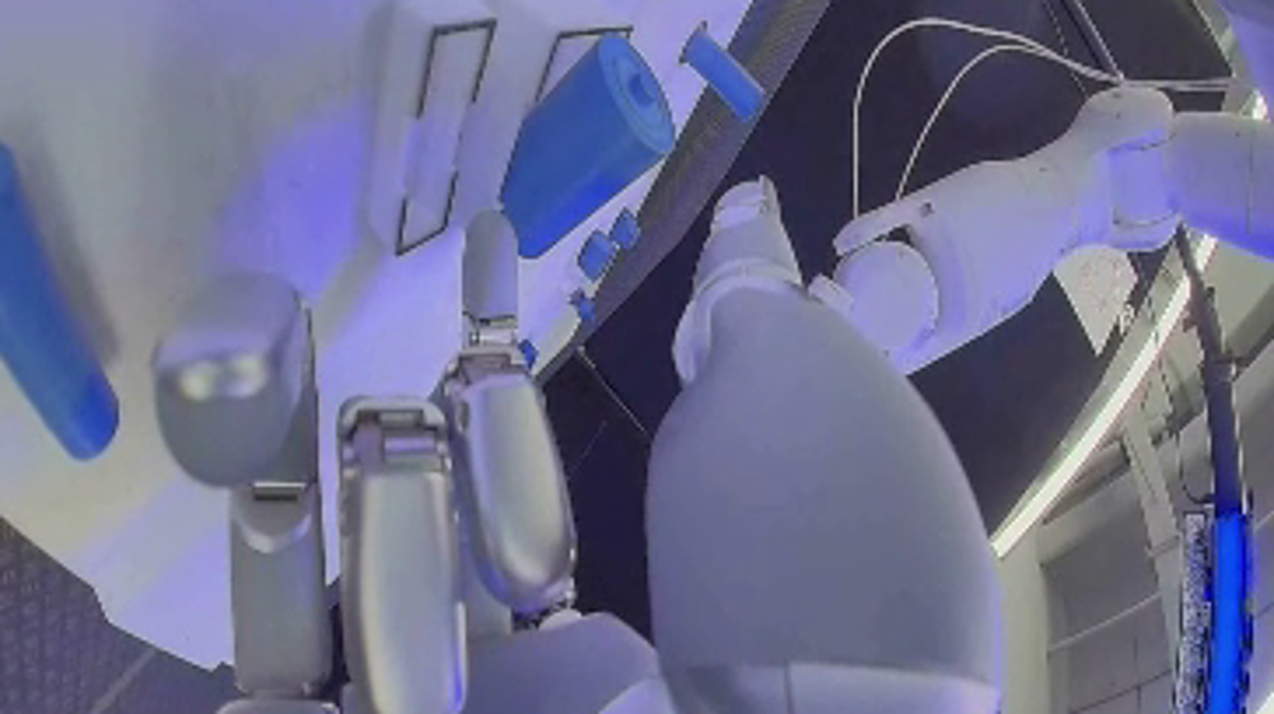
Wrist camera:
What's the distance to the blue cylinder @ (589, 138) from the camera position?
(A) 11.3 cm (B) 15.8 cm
A
